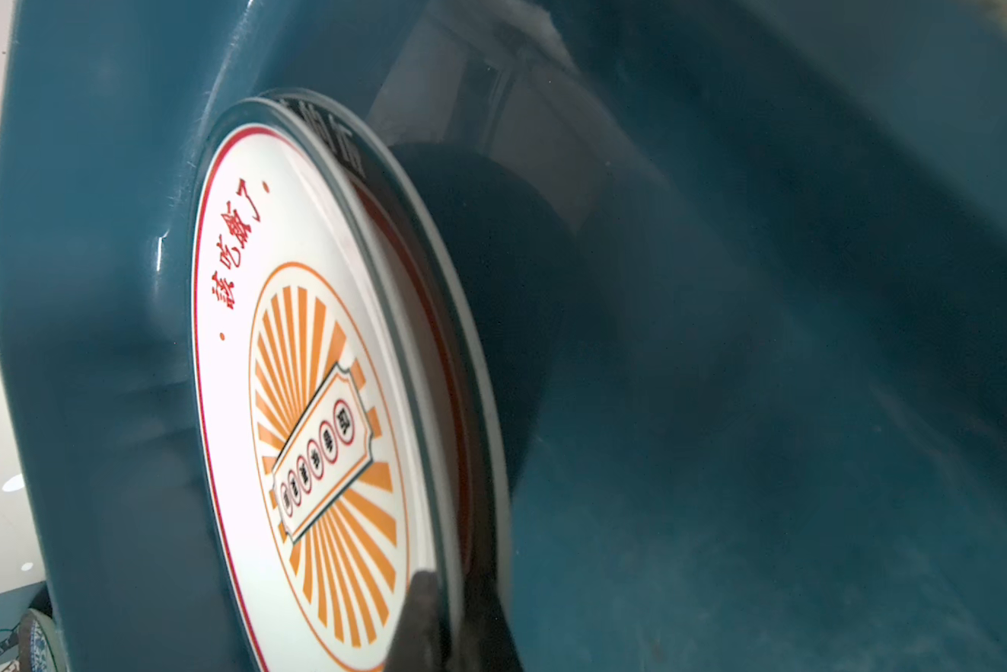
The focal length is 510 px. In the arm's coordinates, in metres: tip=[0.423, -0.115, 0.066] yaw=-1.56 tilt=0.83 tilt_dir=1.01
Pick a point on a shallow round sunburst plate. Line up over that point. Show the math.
Shallow round sunburst plate: at (320, 421)
Spot straight below the gripper: (567, 511)
Offset right in the picture ~ -0.073 m
Offset up in the picture ~ 0.012 m
Picture right, in the arm's axes = (cos(yaw), sin(yaw)) = (cos(-1.56), sin(-1.56)) = (0.011, -1.000)
Picture up, in the arm's axes = (-sin(yaw), cos(yaw)) = (1.000, 0.011)
Move = offset right * picture right + offset up * picture up = -0.073 * (0.011, -1.000) + 0.012 * (1.000, 0.011) = (0.011, 0.073) m
Goal = tip + move = (0.423, -0.115) + (0.011, 0.073) = (0.434, -0.042) m
Length of the move = sqrt(0.011**2 + 0.073**2) = 0.074 m
Lined up to begin with (within 0.02 m)? 0.074 >= 0.02, so no
